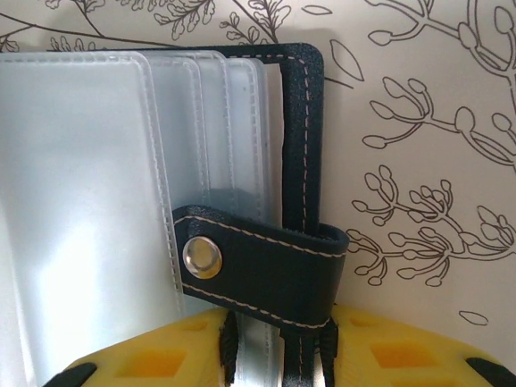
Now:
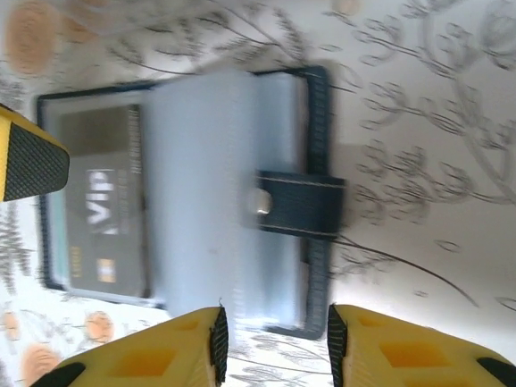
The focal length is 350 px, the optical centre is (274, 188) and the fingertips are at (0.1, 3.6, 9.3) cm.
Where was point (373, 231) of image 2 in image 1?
[369, 294]
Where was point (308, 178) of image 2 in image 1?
[286, 235]
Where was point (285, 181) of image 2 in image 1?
[244, 232]
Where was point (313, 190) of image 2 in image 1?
[294, 256]
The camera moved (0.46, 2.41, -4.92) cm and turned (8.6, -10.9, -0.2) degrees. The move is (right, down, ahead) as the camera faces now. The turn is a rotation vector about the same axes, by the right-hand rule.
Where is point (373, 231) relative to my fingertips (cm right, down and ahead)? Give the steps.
Match in image 1: (369, 294)
Lens distortion: small
Corrected for the turn = (369, 294) rotated by (-8.6, 10.9, 0.2) degrees = (454, 366)
Disparity in y = 366 - 231 = 135 px
Pixels from centre = 366 - 188 = 178 px
Depth = (focal length * move down - pixels from centre * move ahead) / disparity = (350 * 2.41 - 178 * (-4.92)) / 135 = (843.5 - (-875.76)) / 135 = 1719.26 / 135 = 12.7 cm
Right of the camera = (x - centre x) * depth / focal length = (373 - 274) * 12.7 / 350 = 3.6 cm
Down from the camera = (y - centre y) * depth / focal length = (231 - 188) * 12.7 / 350 = 1.6 cm
From the fingertips = (right, down, depth) - fingertips = (3.6, 1.6, 12.7) - (0.1, 3.6, 9.3) = (3.5, -2.0, 3.4) cm
Would the fingertips close on that exact spot? no
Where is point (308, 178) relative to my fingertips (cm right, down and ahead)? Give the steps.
Match in image 1: (286, 235)
Lens distortion: small
Corrected for the turn = (286, 235) rotated by (-8.6, 10.9, 0.2) degrees = (355, 292)
Disparity in y = 292 - 178 = 114 px
Pixels from centre = 292 - 188 = 104 px
Depth = (focal length * move down - pixels from centre * move ahead) / disparity = (350 * 2.41 - 104 * (-4.92)) / 114 = (843.5 - (-511.68)) / 114 = 1355.18 / 114 = 11.9 cm
Right of the camera = (x - centre x) * depth / focal length = (308 - 274) * 11.9 / 350 = 1.2 cm
Down from the camera = (y - centre y) * depth / focal length = (178 - 188) * 11.9 / 350 = -0.3 cm
From the fingertips = (right, down, depth) - fingertips = (1.2, -0.3, 11.9) - (0.1, 3.6, 9.3) = (1.1, -3.9, 2.6) cm
Would the fingertips close on that exact spot? no
